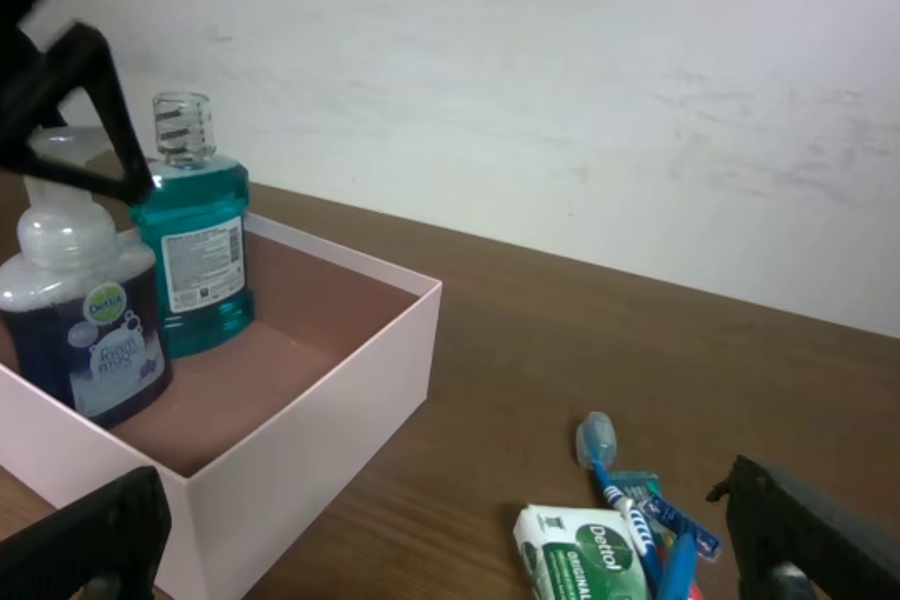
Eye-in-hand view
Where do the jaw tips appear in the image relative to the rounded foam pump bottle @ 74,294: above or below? Below.
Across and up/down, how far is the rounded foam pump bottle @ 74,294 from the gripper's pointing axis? Left by 171 millimeters / down by 34 millimeters.
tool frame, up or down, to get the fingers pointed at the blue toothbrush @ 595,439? Down.
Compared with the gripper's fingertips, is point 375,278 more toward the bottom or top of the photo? Top.
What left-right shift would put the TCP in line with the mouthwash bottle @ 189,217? Left by 148 millimeters.
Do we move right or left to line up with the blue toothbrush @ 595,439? Right.
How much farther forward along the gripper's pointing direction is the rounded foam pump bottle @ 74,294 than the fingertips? Roughly 162 millimeters.
